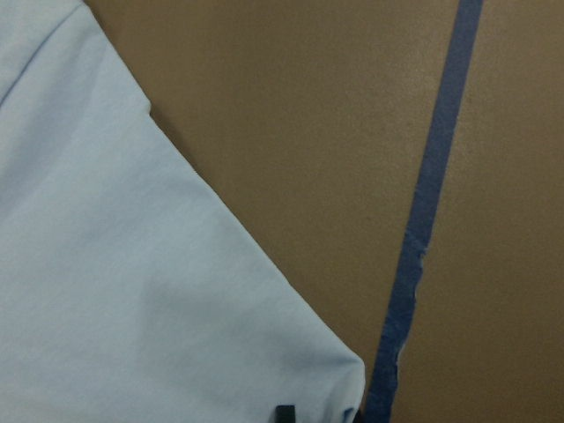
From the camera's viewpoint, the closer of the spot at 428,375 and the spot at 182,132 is the spot at 428,375.
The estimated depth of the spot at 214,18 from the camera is 18.8 cm.
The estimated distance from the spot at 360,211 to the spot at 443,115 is 5.4 cm.
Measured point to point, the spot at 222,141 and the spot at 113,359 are 10.0 cm apart.
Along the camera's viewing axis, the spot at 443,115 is 17.3 cm out.
